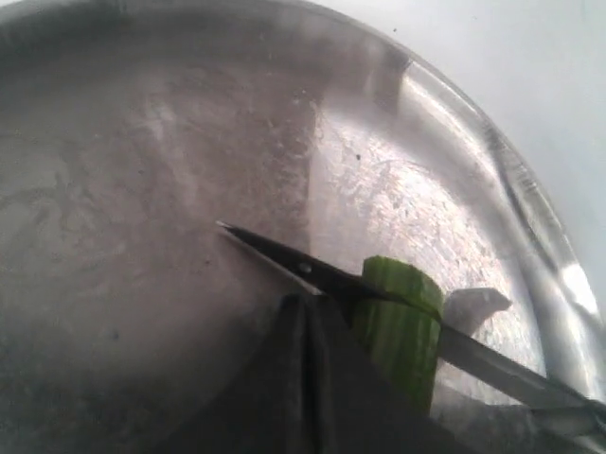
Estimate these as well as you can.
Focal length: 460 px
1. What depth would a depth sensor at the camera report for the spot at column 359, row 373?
It's roughly 3.2 in from the lens.
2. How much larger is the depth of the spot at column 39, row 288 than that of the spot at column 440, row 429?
Close to 1.2 in.
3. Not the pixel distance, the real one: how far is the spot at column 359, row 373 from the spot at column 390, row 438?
Somewhere around 0.8 in.
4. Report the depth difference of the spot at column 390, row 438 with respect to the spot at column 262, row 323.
Estimated -2.3 in.
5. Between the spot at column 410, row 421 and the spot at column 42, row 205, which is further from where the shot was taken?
The spot at column 42, row 205 lies farther out.
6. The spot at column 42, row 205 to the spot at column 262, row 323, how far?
Estimated: 2.3 in.
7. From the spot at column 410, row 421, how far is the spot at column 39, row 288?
Approximately 3.0 in.
